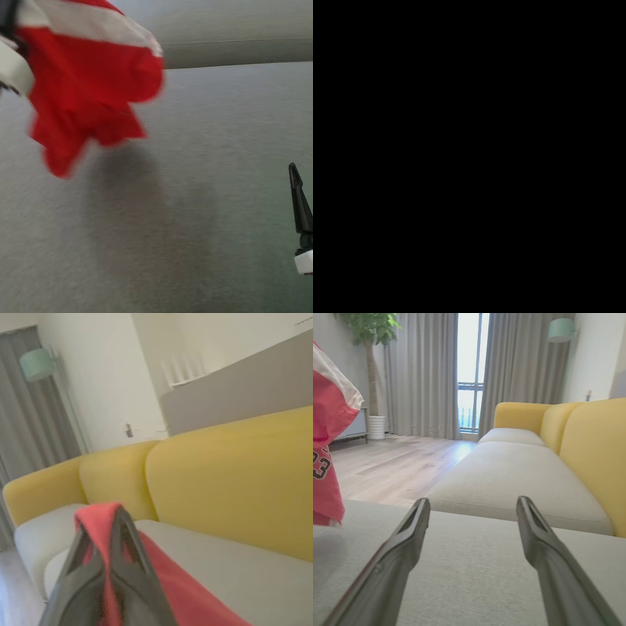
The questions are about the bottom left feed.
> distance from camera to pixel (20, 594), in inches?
roughly 81.5 in
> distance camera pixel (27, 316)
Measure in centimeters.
roughly 344.6 cm
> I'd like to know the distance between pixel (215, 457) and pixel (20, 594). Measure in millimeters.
roughly 1595 mm
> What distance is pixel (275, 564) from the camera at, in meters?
roughly 0.908 m
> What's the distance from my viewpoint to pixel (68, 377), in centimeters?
roughly 319.4 cm
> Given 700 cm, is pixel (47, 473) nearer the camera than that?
yes
